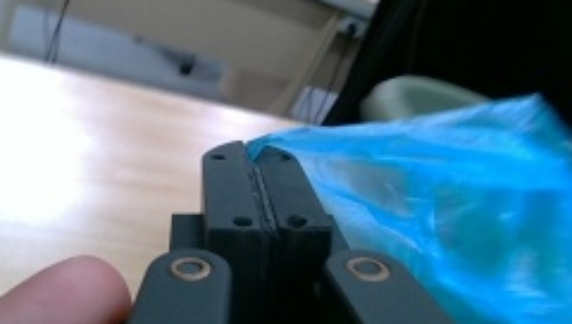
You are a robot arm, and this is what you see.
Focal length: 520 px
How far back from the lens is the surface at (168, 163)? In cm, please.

48.1 centimeters or so.

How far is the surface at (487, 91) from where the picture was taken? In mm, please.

1577 millimeters or so.

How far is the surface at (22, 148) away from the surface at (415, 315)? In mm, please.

That's roughly 396 millimeters.

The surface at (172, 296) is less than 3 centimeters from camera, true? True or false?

False

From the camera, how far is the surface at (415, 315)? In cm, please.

Depth: 6.4 centimeters.

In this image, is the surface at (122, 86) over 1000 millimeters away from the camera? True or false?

False

